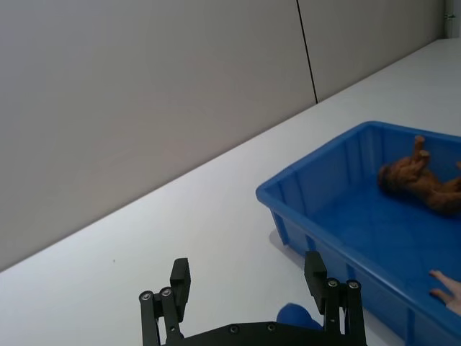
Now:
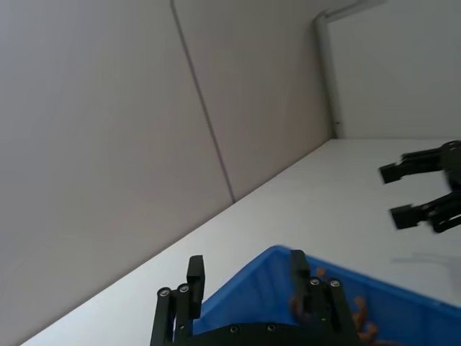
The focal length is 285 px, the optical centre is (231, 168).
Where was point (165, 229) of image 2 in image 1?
[248, 121]
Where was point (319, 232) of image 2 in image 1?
[413, 125]
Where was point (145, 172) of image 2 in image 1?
[233, 61]
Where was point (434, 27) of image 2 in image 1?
out of view
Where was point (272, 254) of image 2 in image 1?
[365, 128]
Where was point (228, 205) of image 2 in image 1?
[310, 105]
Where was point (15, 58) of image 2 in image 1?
out of view
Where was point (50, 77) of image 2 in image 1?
out of view
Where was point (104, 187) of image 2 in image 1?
[196, 73]
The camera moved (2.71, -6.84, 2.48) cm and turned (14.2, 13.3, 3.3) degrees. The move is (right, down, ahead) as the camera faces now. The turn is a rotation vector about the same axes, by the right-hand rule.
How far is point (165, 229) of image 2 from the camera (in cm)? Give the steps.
Match in image 1: (248, 121)
Lens distortion: small
With the camera's turn undone = (248, 121) rotated by (-14.2, -13.3, -3.3) degrees = (180, 193)
Shift in y = 193 - 229 = -36 px
Pixels from centre = 193 - 168 = 25 px
Depth = (focal length × move down - pixels from centre × move ahead) / shift = (285 × (-6.84) - 25 × 2.48) / (-36) = (-1949.4 - 62) / (-36) = -2011.4 / (-36) = 55.9 cm
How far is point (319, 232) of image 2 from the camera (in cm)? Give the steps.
Match in image 1: (413, 125)
Lens distortion: small
With the camera's turn undone = (413, 125) rotated by (-14.2, -13.3, -3.3) degrees = (329, 190)
Shift in y = 190 - 232 = -42 px
Pixels from centre = 190 - 168 = 22 px
Depth = (focal length × move down - pixels from centre × move ahead) / shift = (285 × (-6.84) - 22 × 2.48) / (-42) = (-1949.4 - 54.56) / (-42) = -2003.96 / (-42) = 47.7 cm
